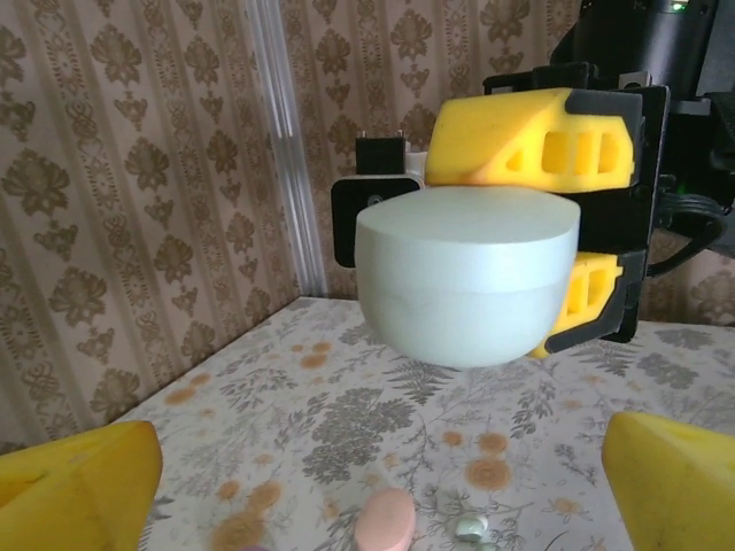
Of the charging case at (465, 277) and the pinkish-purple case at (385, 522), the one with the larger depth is the pinkish-purple case.
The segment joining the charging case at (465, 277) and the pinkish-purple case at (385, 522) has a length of 0.319 metres.
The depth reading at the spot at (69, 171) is 0.515 metres.
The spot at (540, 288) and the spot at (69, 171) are 0.596 metres apart.
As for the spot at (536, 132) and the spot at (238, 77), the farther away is the spot at (238, 77).
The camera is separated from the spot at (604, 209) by 0.151 metres.
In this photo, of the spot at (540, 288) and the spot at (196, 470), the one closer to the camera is the spot at (540, 288).
